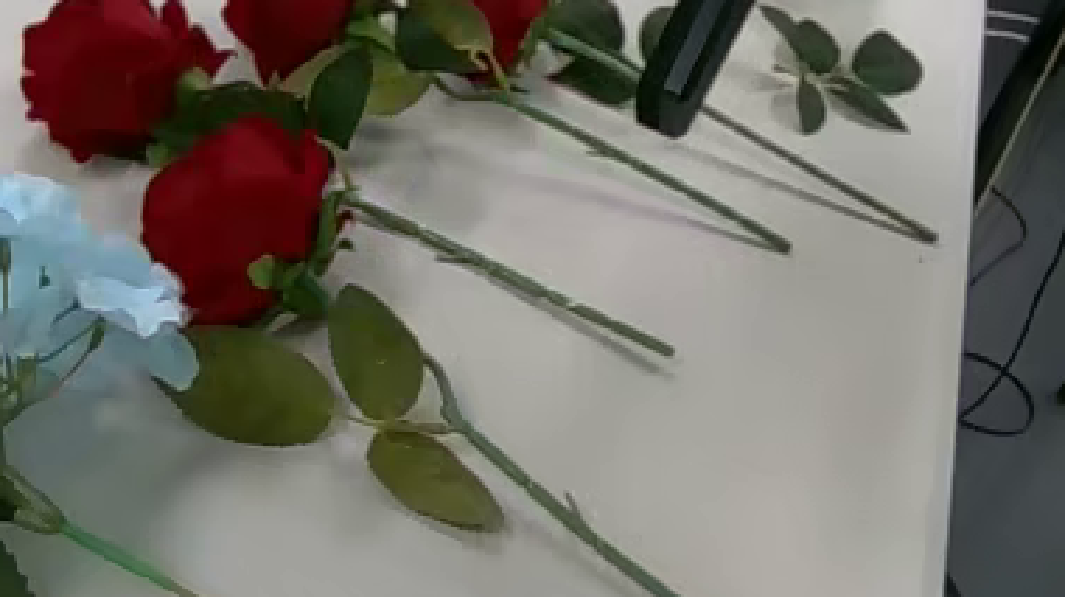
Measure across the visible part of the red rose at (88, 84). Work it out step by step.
True size ≈ 6.9 cm
Edges: (48, 130), (155, 11)
Size in pixels = √((155 − 48)² + (130 − 11)²) = 160 px
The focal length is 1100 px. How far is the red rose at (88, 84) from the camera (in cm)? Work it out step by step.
Depth = focal length × true size ÷ size in pixels = 1100 × 6.9 ÷ 160 = 47.4 cm
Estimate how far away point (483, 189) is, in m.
0.545
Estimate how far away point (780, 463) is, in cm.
47.2
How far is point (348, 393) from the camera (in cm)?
40.8
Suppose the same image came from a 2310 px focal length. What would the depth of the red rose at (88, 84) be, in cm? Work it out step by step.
Depth = focal length × true size ÷ size in pixels = 2310 × 6.9 ÷ 160 = 99.6 cm
